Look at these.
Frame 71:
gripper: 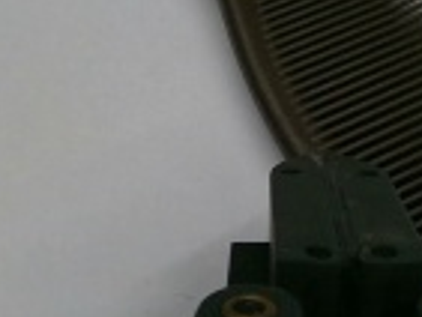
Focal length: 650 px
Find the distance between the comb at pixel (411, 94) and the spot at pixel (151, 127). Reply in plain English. I'd say 6.0 cm.
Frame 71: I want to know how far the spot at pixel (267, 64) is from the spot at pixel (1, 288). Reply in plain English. Close to 7.7 cm.
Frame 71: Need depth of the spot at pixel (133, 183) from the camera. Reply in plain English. Roughly 14.7 cm from the viewpoint.
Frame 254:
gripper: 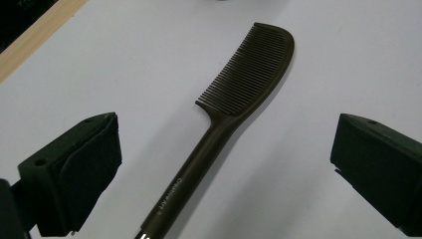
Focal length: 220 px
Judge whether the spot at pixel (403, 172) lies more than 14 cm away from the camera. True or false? False
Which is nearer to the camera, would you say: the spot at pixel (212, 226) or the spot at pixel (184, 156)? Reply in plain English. Closer: the spot at pixel (212, 226)
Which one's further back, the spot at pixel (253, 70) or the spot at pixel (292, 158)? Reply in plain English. I'd go with the spot at pixel (253, 70).
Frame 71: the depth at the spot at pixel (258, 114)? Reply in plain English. It's about 15.0 cm away.
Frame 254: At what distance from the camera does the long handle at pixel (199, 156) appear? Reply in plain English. 17.0 cm.
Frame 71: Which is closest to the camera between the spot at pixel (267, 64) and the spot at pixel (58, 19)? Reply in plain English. The spot at pixel (267, 64) is closer to the camera.
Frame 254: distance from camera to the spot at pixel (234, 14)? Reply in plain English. The spot at pixel (234, 14) sits about 22.8 cm away.
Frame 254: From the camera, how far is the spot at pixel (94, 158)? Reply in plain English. About 7.3 cm from the camera.
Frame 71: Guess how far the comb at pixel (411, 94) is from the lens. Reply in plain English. The depth is 14.3 cm.
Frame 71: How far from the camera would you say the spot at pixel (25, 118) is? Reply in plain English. About 16.3 cm from the camera.
